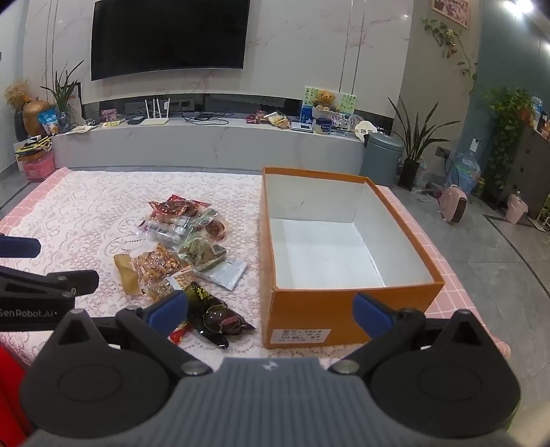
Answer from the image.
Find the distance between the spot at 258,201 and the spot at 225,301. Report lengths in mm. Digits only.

325

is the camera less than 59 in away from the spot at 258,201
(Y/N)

Y

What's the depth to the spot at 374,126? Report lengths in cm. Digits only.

178.6

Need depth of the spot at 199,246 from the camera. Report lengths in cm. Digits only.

41.3

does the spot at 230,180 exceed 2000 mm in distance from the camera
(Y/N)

N

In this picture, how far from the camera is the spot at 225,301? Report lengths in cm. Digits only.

38.6

